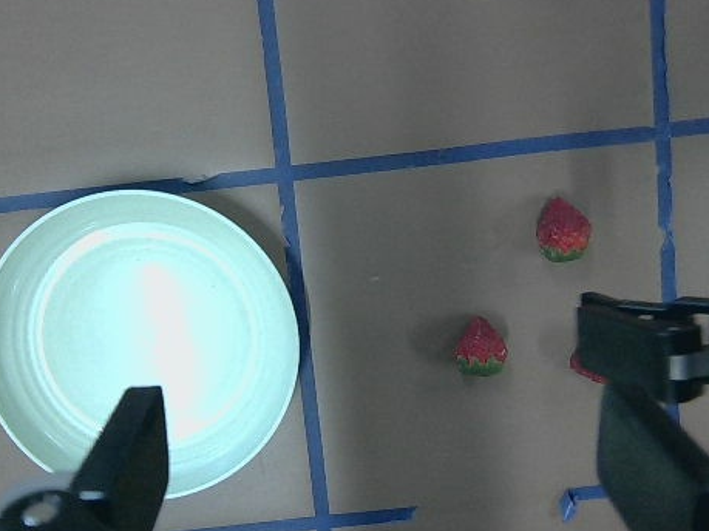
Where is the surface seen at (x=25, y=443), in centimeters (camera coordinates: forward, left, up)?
(45.1, 20.6, -11.2)

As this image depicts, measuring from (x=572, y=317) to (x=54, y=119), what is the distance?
35.2 cm

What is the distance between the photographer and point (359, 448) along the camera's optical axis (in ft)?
1.597

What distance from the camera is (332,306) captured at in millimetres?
468

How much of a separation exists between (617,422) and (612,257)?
35.3 centimetres

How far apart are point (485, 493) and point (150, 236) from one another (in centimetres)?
27.9

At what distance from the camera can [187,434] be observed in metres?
0.472

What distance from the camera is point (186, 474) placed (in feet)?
1.539

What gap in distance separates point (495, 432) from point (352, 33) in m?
0.276

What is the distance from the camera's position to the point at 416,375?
0.479 metres

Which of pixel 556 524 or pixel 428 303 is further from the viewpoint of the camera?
pixel 556 524

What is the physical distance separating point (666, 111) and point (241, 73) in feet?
0.873

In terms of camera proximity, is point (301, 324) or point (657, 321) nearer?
point (657, 321)

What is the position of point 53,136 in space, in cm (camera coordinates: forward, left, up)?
(44.0, 18.8, 8.0)

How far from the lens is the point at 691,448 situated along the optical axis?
120 millimetres

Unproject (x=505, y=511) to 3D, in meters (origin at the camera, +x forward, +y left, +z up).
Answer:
(0.500, -0.102, -0.166)

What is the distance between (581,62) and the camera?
447 millimetres

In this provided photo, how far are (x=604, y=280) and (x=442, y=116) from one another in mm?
150

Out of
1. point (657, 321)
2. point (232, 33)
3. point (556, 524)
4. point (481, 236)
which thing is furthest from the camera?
point (556, 524)

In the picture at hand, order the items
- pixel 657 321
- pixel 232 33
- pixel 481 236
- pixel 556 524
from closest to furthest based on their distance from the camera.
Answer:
pixel 657 321
pixel 232 33
pixel 481 236
pixel 556 524

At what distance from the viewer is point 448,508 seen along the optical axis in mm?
498

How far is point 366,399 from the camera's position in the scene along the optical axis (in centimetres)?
48.1
